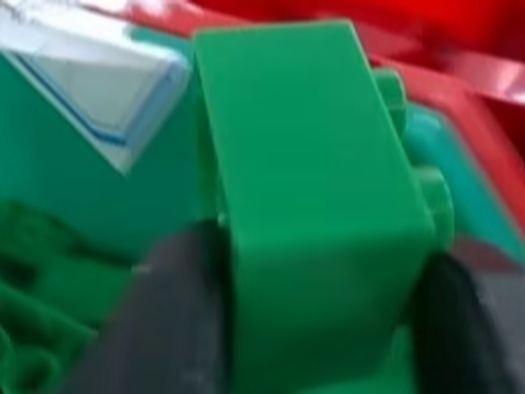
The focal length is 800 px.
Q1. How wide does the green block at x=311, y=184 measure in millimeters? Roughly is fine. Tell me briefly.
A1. Close to 21 millimeters.

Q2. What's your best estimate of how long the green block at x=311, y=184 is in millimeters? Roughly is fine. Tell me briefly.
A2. 45 millimeters, roughly.

